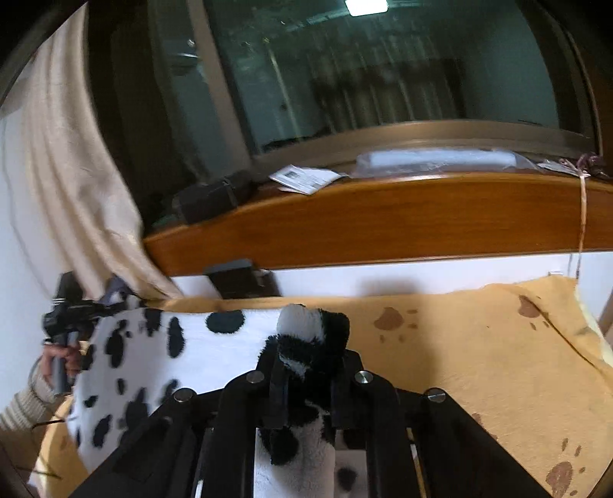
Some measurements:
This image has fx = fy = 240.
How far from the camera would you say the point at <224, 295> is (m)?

0.425 meters.

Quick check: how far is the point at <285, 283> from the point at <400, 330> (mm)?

205 millimeters.

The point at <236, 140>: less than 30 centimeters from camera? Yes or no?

No.

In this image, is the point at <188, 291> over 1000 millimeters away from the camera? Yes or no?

No.

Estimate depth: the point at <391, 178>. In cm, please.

24.0 centimeters.

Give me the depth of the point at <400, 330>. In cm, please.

26.1 centimeters.

